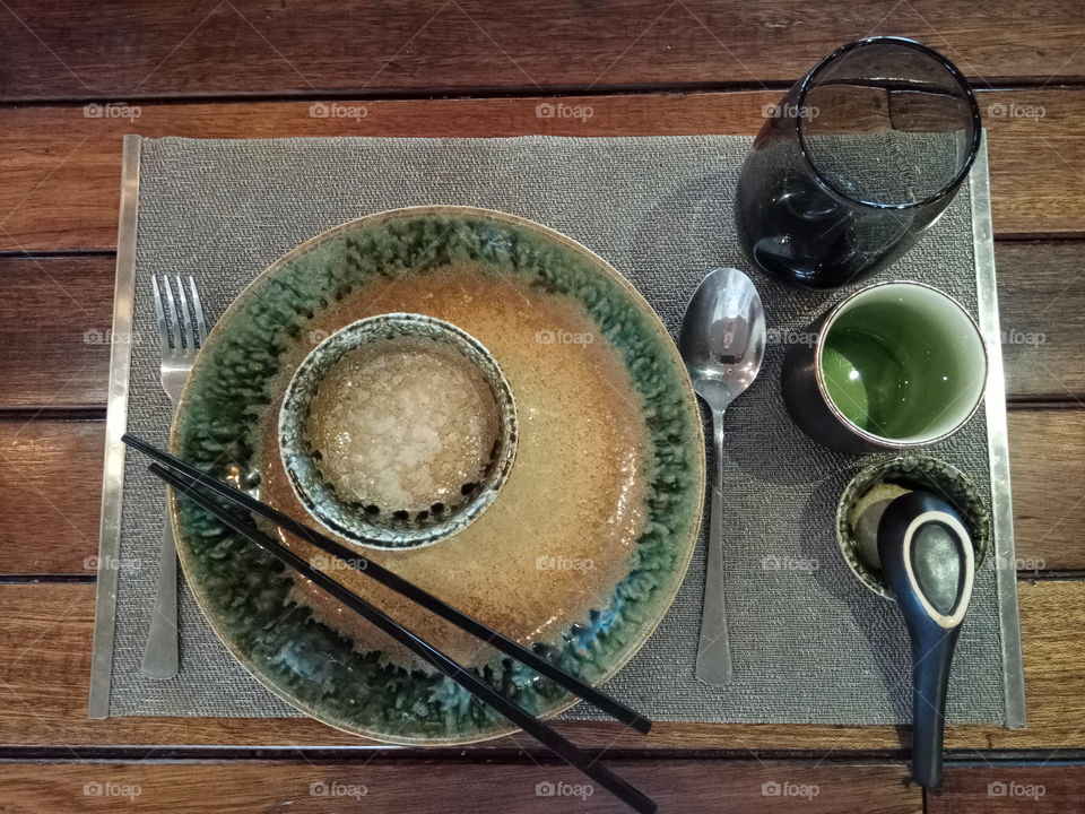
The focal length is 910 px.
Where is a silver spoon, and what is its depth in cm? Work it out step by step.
Pixel: (719, 383)
Edges: (712, 682), (726, 268)
Span in the image = sqrt((726 - 712)**2 + (682 - 268)**2) = 414 px
True span ~ 20.2 cm
Depth = focal length * true span / span in the image = 910 * 20.2 / 414 = 44.4 cm
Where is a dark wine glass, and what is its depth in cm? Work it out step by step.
Pixel: (856, 162)
Edges: (761, 266), (948, 62)
Span in the image = sqrt((948 - 761)**2 + (266 - 62)**2) = 277 px
True span ~ 12.2 cm
Depth = focal length * true span / span in the image = 910 * 12.2 / 277 = 40.1 cm
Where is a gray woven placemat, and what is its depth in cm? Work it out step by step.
Pixel: (666, 258)
Edges: (144, 217), (998, 617)
Span in the image = sqrt((998 - 144)**2 + (617 - 217)**2) = 943 px
True span ~ 47.5 cm
Depth = focal length * true span / span in the image = 910 * 47.5 / 943 = 45.8 cm
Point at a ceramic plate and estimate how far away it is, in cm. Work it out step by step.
Pixel: (544, 519)
Edges: (291, 700), (607, 266)
Span in the image = sqrt((607 - 291)**2 + (700 - 266)**2) = 537 px
True span ~ 24.3 cm
Depth = focal length * true span / span in the image = 910 * 24.3 / 537 = 41.2 cm
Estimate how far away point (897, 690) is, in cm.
44.3
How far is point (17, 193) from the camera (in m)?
0.495
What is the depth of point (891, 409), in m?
0.437
